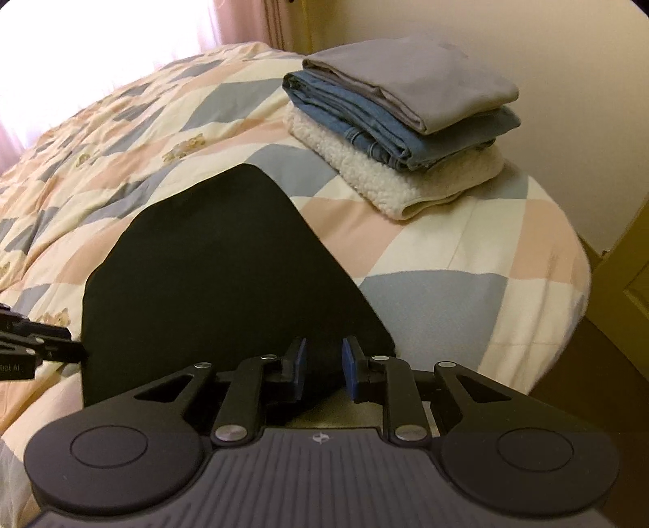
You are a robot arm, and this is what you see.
Estimate the real-world distance between the spot at 304,410 and the patchwork quilt at 446,251. (Unit: meters) 0.180 meters
Quick check: how far is the spot at 213,116 from the spot at 377,371? (Unit: meters) 0.548 meters
how far away is the spot at 413,32 from the camera in this shot
(Unit: meters) 1.123 meters
Given the spot at 377,371 and the patchwork quilt at 446,251, return the one closer to the camera. the spot at 377,371
More than 0.1 meters between the camera and the spot at 336,221? yep
Give me the range from the camera to the spot at 303,423. (Unit: meters) 0.171 meters
